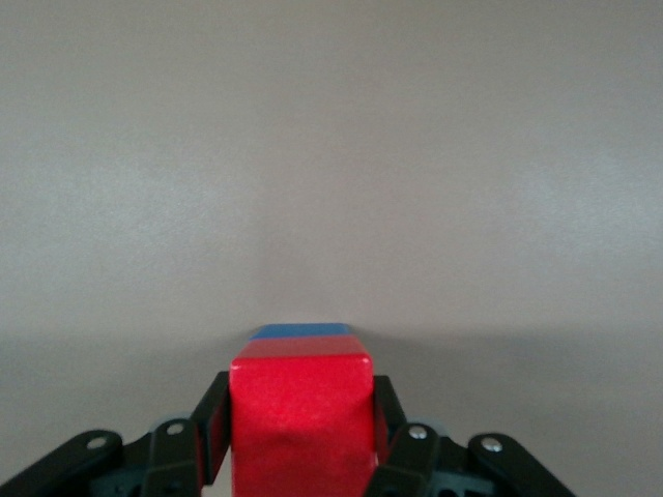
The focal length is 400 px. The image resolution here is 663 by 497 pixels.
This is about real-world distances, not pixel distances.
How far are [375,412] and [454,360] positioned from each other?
4.36 inches

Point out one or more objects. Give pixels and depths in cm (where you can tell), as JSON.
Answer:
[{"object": "red block", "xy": [300, 414], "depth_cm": 13.8}, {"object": "blue cube", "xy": [301, 331]}]

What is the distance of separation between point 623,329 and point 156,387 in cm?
27.6

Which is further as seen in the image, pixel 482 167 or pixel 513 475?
pixel 482 167

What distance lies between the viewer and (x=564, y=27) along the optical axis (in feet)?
0.800

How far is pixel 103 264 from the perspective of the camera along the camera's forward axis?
9.23 inches

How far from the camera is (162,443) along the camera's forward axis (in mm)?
109

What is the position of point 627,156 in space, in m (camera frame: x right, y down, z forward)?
(0.177, -0.056, 0.240)

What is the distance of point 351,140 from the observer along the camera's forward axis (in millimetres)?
239

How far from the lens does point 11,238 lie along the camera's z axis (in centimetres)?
23.5

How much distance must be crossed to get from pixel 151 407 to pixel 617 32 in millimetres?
359

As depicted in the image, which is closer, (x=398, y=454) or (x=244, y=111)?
(x=398, y=454)

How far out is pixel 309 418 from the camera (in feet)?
0.452

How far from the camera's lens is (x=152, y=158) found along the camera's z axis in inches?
9.36

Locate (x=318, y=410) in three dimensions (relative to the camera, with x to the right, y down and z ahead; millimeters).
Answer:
(-5, 55, 138)

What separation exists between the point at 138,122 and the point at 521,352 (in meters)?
0.265

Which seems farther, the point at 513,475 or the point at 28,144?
the point at 28,144

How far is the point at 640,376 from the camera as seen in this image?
0.234 meters
